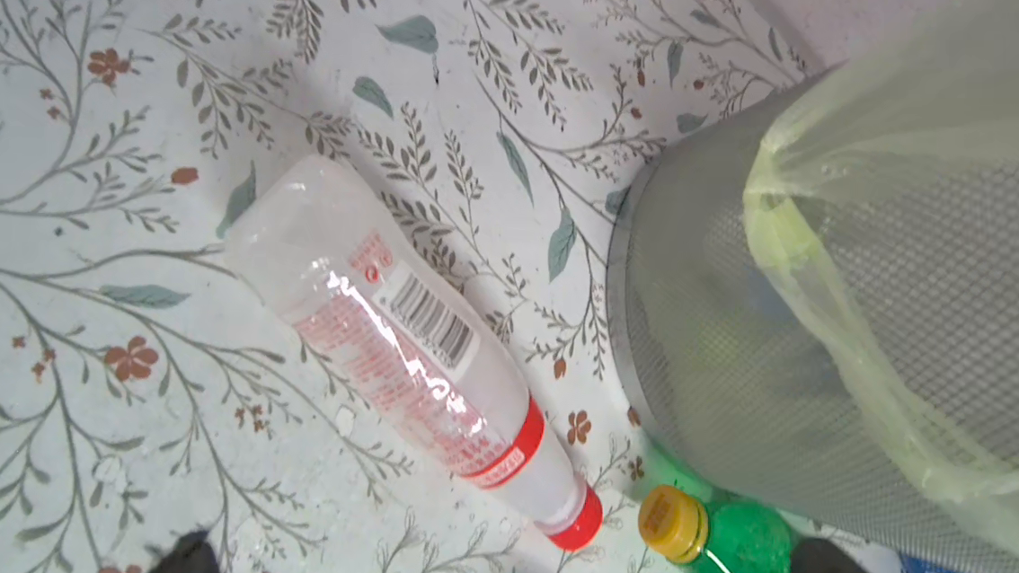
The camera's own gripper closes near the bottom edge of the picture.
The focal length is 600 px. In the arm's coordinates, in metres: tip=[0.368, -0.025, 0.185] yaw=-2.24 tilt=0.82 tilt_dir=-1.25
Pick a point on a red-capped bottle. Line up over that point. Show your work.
Red-capped bottle: pixel (420, 348)
Going straight down, the gripper lands at: (300, 438)
Error right in the picture ~ 0.029 m
Error up in the picture ~ 0.033 m
Picture right, in the arm's axes = (cos(yaw), sin(yaw)) = (cos(-2.24), sin(-2.24)) = (-0.620, -0.784)
Picture up, in the arm's axes = (-sin(yaw), cos(yaw)) = (0.784, -0.620)
Move = error right * picture right + error up * picture up = 0.029 * (-0.620, -0.784) + 0.033 * (0.784, -0.620) = (0.008, -0.043) m
New position = tip + move = (0.368, -0.025) + (0.008, -0.043) = (0.376, -0.068) m
Length of the move = sqrt(0.008**2 + (-0.043)**2) = 0.044 m
Lined up before moving (within 0.02 m)? 0.044 >= 0.02, so no
